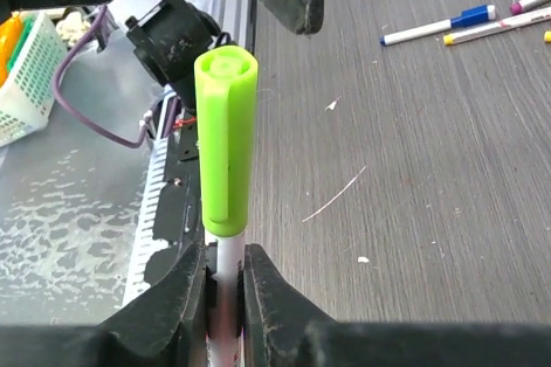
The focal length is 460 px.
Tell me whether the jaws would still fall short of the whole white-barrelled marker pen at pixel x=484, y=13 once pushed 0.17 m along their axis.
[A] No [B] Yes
[B] Yes
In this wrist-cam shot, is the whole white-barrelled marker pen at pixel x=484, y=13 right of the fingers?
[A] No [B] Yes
[B] Yes
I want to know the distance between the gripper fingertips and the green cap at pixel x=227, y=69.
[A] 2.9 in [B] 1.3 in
[A] 2.9 in
